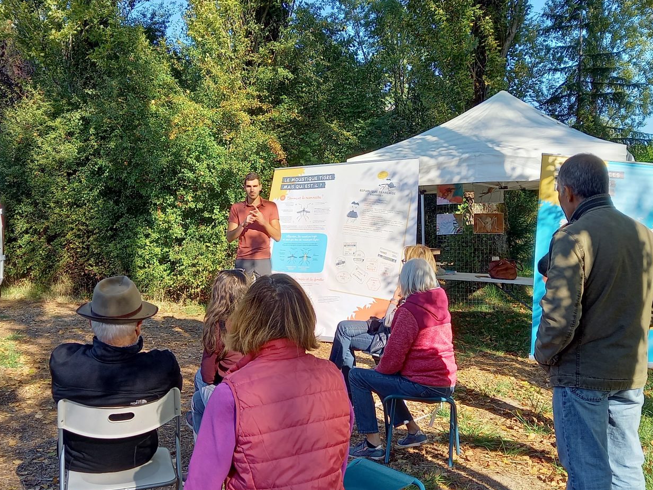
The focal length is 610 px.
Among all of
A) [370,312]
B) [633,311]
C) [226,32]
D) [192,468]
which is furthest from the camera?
[226,32]

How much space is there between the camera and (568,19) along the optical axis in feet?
61.2

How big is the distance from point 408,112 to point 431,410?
10153mm

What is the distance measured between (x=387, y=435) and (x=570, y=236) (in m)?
2.09

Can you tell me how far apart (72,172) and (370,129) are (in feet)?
21.3

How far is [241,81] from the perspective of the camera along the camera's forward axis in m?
11.8

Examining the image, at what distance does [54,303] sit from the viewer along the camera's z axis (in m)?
10.4

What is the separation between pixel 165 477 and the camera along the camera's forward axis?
9.19ft

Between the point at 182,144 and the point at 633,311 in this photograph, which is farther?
the point at 182,144

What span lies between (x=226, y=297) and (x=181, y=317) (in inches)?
258

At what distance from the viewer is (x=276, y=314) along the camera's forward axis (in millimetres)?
1939

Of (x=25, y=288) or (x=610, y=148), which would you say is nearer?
(x=610, y=148)

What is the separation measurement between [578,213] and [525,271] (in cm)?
1040

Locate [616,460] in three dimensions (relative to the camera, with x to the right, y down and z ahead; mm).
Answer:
(1238, 922, 2624)

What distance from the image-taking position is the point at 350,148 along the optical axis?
1315 cm

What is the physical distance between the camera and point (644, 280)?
255 centimetres

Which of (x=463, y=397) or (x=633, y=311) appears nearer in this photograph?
(x=633, y=311)

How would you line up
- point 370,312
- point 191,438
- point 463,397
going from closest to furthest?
point 191,438
point 463,397
point 370,312

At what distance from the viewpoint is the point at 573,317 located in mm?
2510

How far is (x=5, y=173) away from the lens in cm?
1076

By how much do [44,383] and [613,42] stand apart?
62.4 ft

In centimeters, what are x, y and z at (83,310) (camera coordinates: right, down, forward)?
(-122, 33, 307)

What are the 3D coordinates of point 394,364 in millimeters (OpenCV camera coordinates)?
(434, 760, 3904)
